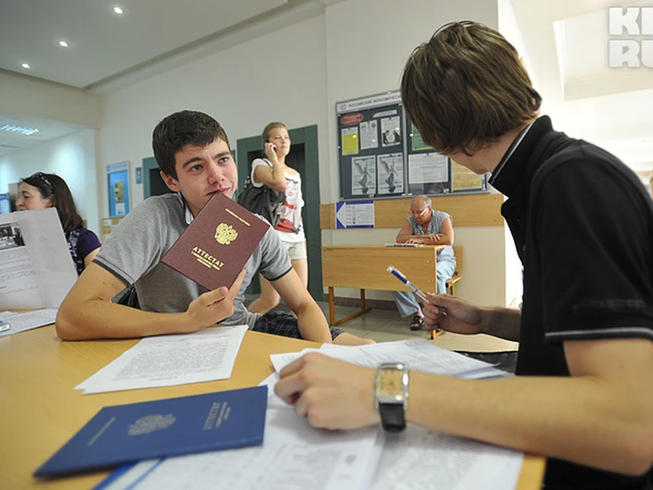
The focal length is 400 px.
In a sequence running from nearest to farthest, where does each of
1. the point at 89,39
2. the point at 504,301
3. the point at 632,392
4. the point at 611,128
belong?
the point at 632,392, the point at 504,301, the point at 89,39, the point at 611,128

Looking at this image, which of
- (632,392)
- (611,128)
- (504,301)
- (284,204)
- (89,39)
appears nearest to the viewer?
(632,392)

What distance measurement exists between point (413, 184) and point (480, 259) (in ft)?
3.02

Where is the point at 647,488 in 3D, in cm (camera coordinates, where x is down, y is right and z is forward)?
(34, 45, 57)

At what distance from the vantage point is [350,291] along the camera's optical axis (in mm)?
4251

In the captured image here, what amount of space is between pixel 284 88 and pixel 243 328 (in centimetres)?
411

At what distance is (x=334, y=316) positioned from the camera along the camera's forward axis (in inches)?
149

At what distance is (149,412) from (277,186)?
7.48 ft

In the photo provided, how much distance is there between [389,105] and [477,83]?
332 cm

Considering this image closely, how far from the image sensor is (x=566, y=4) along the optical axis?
12.8 ft

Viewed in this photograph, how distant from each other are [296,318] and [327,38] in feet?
12.2

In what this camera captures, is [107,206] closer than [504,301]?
No

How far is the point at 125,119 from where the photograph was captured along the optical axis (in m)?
6.30

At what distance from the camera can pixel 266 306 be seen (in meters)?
2.38

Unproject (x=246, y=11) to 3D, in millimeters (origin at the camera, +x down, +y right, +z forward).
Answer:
(-2465, -844, 4173)

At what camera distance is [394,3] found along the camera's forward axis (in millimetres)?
3717

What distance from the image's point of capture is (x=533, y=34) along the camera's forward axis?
4470mm

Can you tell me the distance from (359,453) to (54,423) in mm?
420

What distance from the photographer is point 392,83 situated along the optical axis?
380 centimetres

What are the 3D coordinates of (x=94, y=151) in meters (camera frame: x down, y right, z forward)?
(-1.60, -4.00, 6.72)

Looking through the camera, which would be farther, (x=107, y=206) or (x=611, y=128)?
(x=611, y=128)

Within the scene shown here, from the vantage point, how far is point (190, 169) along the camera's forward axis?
1181 millimetres
